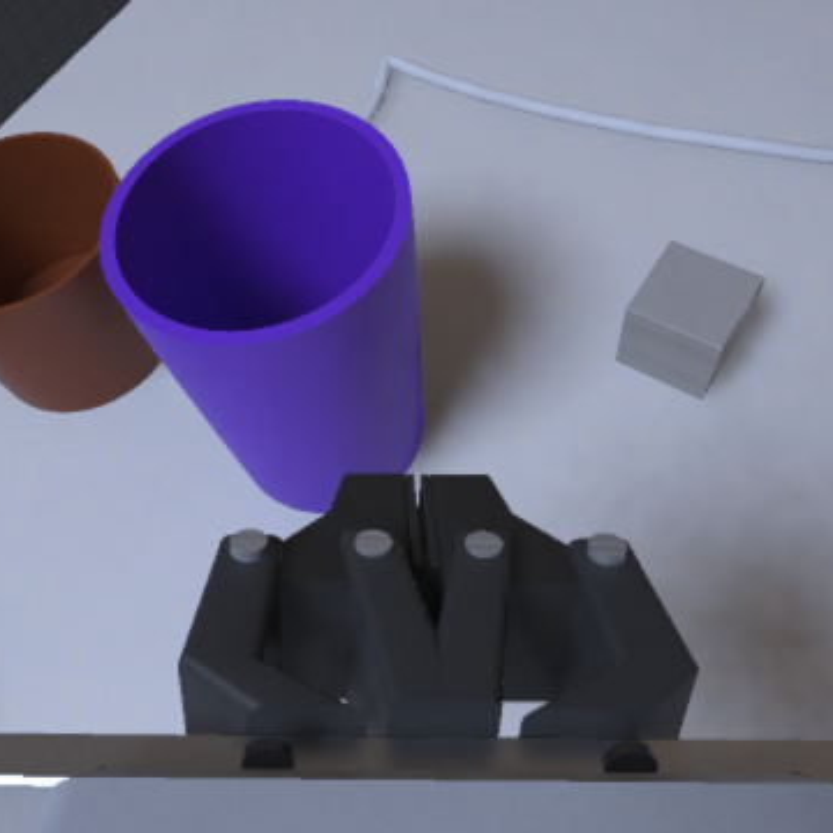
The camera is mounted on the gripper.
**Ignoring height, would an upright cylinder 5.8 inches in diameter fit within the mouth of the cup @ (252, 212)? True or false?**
False.

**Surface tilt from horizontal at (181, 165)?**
~88 degrees.

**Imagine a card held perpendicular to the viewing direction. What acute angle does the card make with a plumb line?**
~61 degrees.

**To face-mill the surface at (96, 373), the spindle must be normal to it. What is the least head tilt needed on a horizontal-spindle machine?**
~2 degrees.

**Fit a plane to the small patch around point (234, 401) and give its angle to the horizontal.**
~87 degrees.

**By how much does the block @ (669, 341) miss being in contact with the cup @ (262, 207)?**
~3.0 inches.

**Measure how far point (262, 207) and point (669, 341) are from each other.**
~6.0 inches.

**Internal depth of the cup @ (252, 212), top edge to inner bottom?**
~4.8 inches.

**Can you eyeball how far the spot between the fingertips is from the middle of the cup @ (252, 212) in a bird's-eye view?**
~5.0 inches.

